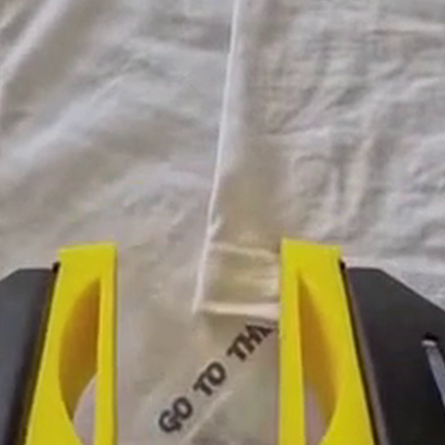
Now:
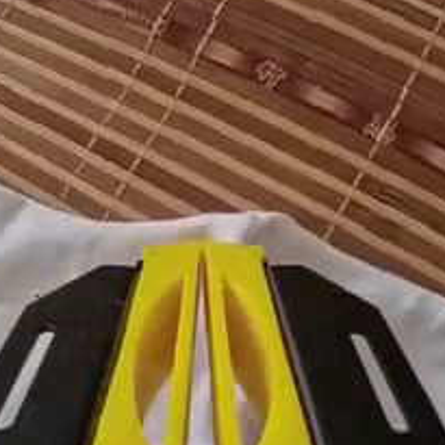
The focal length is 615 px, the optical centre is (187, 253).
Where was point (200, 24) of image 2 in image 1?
out of view
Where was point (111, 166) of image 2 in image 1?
out of view
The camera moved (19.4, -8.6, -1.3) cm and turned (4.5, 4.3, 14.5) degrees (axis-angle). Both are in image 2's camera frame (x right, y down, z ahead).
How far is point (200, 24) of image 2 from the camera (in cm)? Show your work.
Same point in image 1: out of view, so can't triangulate
Estimated depth ≈ 24.5 cm
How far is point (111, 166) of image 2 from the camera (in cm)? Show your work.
Same point in image 1: out of view, so can't triangulate
Estimated depth ≈ 24.9 cm
